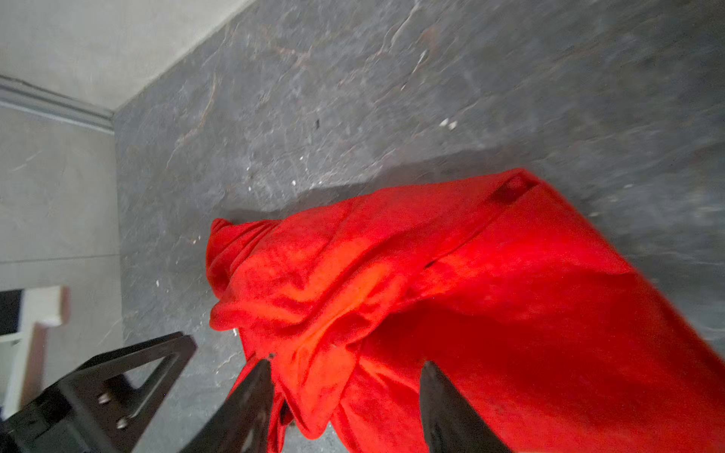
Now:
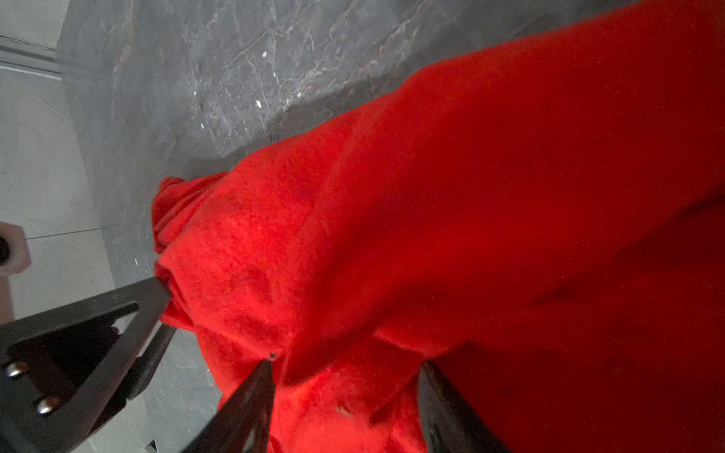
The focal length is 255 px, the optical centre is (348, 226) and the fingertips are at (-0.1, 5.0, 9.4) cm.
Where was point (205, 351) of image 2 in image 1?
[244, 335]
